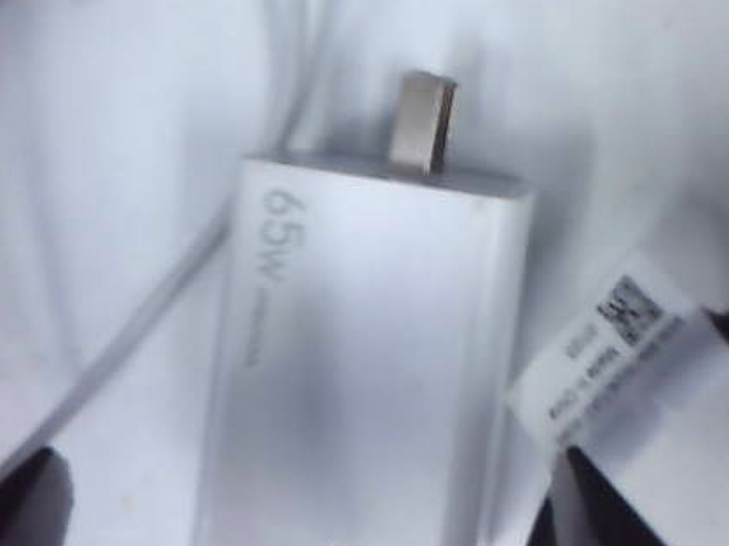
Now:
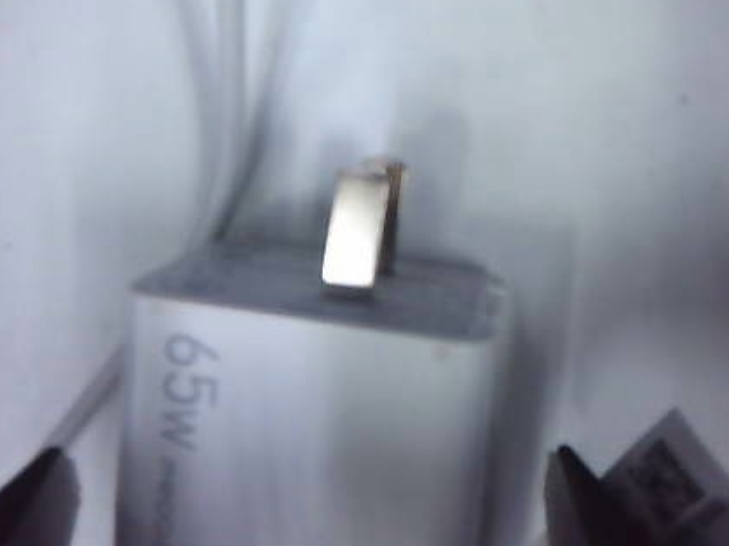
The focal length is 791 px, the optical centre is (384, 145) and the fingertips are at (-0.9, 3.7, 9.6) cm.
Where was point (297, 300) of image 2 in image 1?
[368, 172]
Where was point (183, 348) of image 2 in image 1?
[279, 201]
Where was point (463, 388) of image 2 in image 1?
[496, 233]
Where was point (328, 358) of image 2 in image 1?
[392, 209]
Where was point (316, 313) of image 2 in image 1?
[384, 177]
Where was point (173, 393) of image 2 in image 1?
[269, 237]
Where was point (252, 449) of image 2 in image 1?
[328, 280]
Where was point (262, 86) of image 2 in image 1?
[323, 23]
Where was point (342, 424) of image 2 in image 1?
[399, 262]
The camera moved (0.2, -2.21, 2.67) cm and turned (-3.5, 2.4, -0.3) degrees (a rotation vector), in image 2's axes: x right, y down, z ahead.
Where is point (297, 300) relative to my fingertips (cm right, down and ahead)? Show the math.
Match in image 1: (368, 172)
Lens distortion: small
Corrected for the turn = (368, 172) rotated by (3.5, -2.4, 0.3) degrees = (335, 123)
Disparity in y = 123 - 300 = -177 px
Pixels from centre = 123 - 145 = -22 px
Depth = (focal length × move down - pixels from centre × move ahead) / disparity = (791 × (-2.21) - (-22) × 2.67) / (-177) = (-1748.11 - (-58.74)) / (-177) = -1689.37 / (-177) = 9.5 cm
Right of the camera = (x - centre x) × depth / focal length = (297 - 384) × 9.5 / 791 = -1.0 cm
Down from the camera = (y - centre y) × depth / focal length = (300 - 145) × 9.5 / 791 = 1.9 cm
From the fingertips = (right, down, depth) - fingertips = (-1.0, 1.9, 9.5) - (-0.9, 3.7, 9.6) = (-0.1, -1.8, -0.1) cm
Between the fingers? maybe
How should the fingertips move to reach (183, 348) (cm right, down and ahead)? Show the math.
Match in image 1: (279, 201)
Lens distortion: small
Corrected for the turn = (279, 201) rotated by (3.5, -2.4, 0.3) degrees = (245, 152)
Disparity in y = 152 - 348 = -196 px
Pixels from centre = 152 - 145 = 7 px
Depth = (focal length × move down - pixels from centre × move ahead) / disparity = (791 × (-2.21) - 7 × 2.67) / (-196) = (-1748.11 - 18.69) / (-196) = -1766.8 / (-196) = 9.0 cm
Right of the camera = (x - centre x) × depth / focal length = (183 - 384) × 9.0 / 791 = -2.3 cm
Down from the camera = (y - centre y) × depth / focal length = (348 - 145) × 9.0 / 791 = 2.3 cm
From the fingertips = (right, down, depth) - fingertips = (-2.3, 2.3, 9.0) - (-0.9, 3.7, 9.6) = (-1.4, -1.4, -0.6) cm
Between the fingers? maybe
